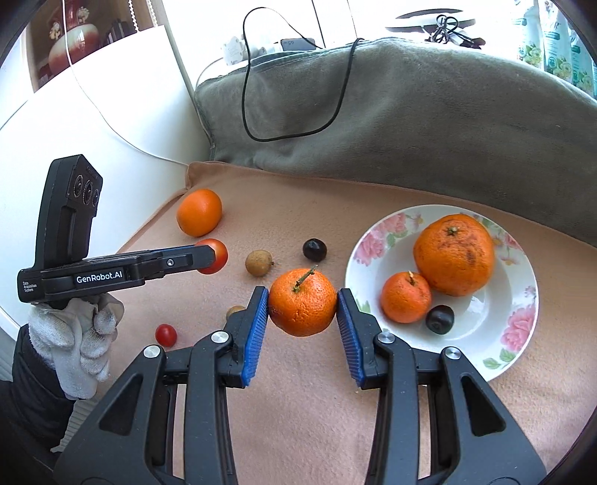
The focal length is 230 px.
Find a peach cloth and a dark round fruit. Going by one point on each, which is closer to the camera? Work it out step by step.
Peach cloth: pixel (301, 425), depth ≈ 12.5 cm
Dark round fruit: pixel (313, 248), depth ≈ 22.9 cm
Compare the depths: 12.5 < 22.9
Closer to the camera: peach cloth
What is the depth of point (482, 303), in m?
0.147
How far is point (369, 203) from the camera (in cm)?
27.8
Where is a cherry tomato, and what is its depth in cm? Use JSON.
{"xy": [166, 335], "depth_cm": 18.9}
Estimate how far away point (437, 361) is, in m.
0.065
